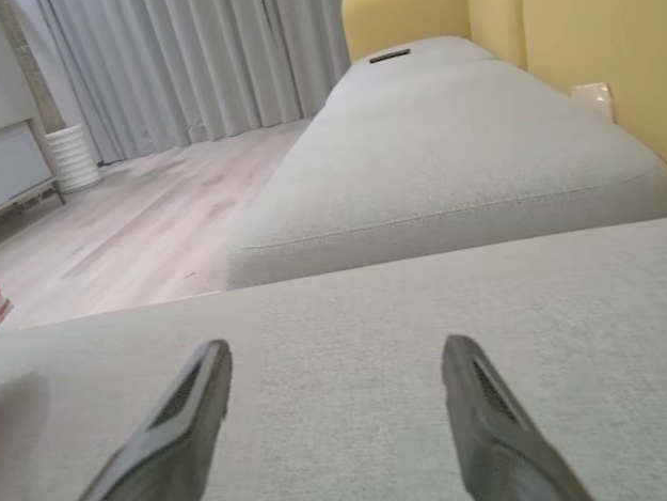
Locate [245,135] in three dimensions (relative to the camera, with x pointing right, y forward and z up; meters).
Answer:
(-0.604, 3.746, 0.787)

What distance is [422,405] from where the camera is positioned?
0.781 ft

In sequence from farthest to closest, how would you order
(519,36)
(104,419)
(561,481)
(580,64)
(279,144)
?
(279,144) → (519,36) → (580,64) → (104,419) → (561,481)

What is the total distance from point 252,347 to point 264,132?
3443 millimetres

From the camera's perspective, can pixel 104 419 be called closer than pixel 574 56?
Yes

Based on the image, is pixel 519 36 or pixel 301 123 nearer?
pixel 519 36

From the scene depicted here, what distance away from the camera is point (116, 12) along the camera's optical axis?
12.097ft

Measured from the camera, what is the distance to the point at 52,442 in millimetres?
282

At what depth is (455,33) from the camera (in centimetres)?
265.8

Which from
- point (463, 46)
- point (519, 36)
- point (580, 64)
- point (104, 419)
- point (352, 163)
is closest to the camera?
point (104, 419)

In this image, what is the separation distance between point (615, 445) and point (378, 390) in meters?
0.106

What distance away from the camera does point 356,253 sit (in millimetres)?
622

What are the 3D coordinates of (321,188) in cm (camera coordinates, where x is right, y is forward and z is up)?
(-1.6, 71.2, 8.1)

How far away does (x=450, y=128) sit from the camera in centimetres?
80.7

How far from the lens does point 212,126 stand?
391.8 cm

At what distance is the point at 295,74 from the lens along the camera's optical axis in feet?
12.270

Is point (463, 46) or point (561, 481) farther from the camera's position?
point (463, 46)

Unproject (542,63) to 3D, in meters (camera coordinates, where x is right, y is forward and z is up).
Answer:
(0.497, 1.306, 0.441)

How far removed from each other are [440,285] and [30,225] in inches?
115.28

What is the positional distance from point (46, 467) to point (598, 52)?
954 millimetres

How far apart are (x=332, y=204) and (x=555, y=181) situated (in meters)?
0.259

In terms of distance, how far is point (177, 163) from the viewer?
332.9cm

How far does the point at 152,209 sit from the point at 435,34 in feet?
5.234
